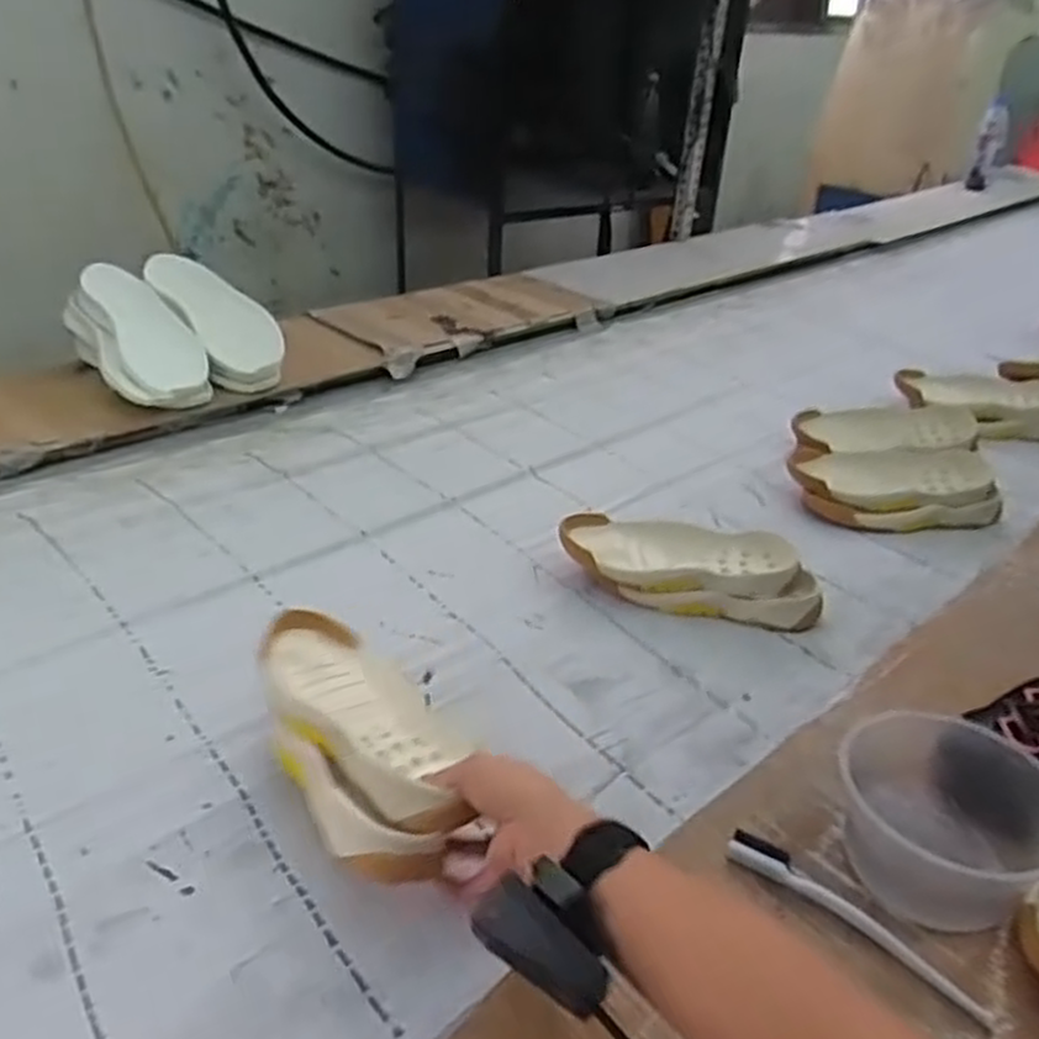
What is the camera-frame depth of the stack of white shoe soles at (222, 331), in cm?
128.7
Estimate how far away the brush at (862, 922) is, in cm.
55.6
